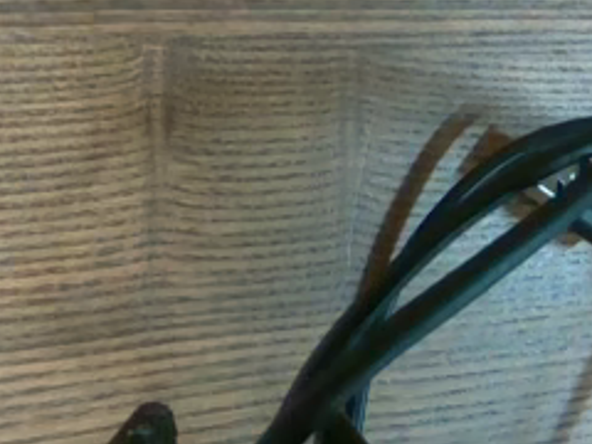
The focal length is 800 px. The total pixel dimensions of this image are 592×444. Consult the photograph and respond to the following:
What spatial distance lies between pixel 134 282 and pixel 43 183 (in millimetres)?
22

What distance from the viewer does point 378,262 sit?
153mm

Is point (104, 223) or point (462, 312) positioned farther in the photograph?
point (462, 312)

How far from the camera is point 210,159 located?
137 millimetres

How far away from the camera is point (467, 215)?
0.15 metres

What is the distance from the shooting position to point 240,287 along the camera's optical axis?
0.14 metres

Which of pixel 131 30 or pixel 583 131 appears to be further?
pixel 583 131

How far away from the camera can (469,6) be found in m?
0.15

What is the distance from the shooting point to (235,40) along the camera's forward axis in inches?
5.37

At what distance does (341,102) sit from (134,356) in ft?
0.19

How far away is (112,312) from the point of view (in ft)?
0.44

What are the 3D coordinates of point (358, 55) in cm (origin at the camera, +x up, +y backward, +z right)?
(3.1, -14.6, 1.1)

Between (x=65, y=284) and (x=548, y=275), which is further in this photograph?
(x=548, y=275)

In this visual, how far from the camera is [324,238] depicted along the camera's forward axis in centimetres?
14.7

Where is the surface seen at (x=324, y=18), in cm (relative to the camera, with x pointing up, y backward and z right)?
(3.7, -14.3, 0.5)

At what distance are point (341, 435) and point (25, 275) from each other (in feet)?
0.21

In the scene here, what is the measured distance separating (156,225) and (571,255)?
0.292 ft

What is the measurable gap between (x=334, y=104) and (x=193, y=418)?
0.199ft

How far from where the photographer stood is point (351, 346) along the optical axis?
5.68 inches

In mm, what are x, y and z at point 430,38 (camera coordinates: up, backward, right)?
(35, -152, 25)
